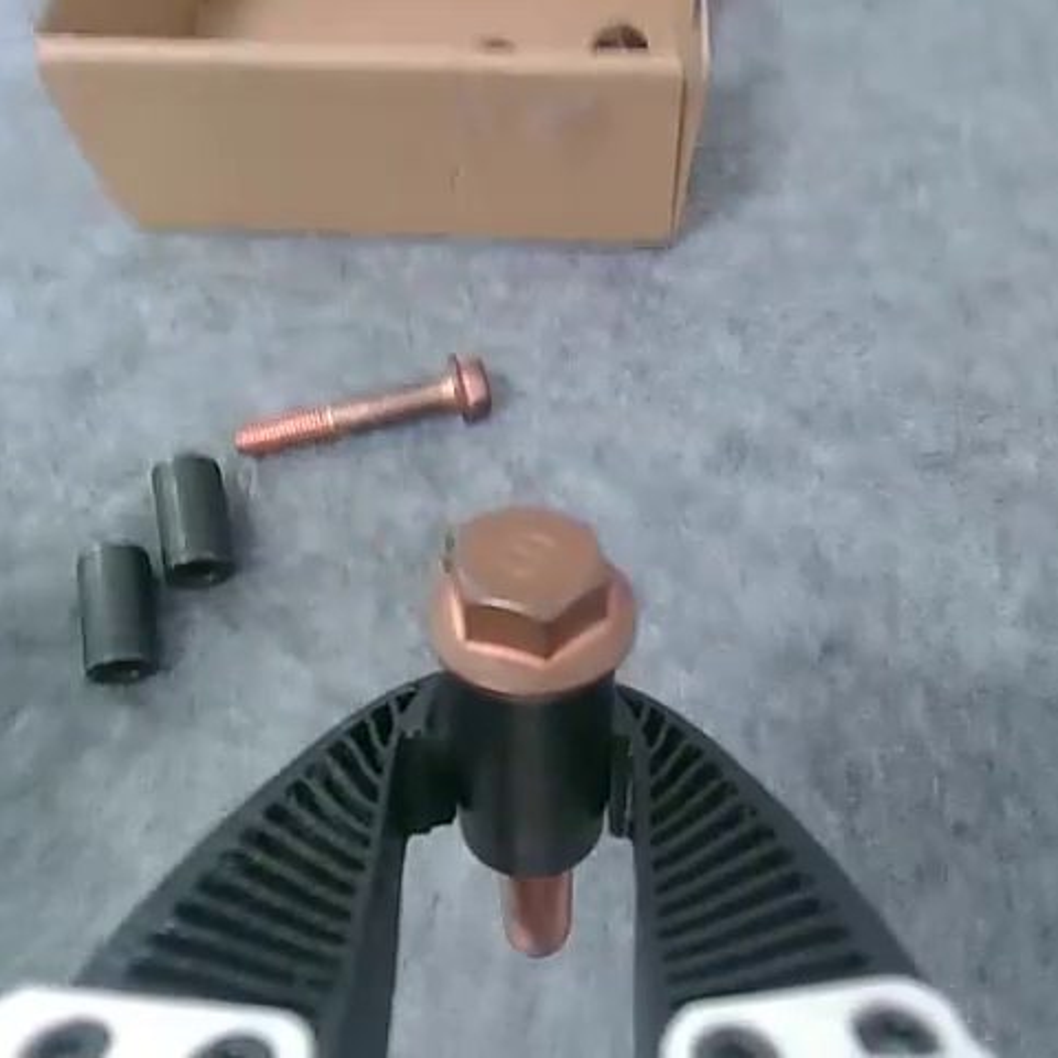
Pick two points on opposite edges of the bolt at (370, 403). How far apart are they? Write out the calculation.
Physical size ≈ 7.0 cm
Opposite edges: (251, 423), (489, 385)
Apparent size = √((489 - 251)² + (423 - 385)²) = 241 px
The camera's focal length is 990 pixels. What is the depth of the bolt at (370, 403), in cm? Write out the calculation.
Distance from the camera = focal length × physical size / apparent size = 990 × 7.0 / 241 = 28.8 cm
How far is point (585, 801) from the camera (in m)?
0.118
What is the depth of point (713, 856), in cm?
9.5
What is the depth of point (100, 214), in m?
0.338
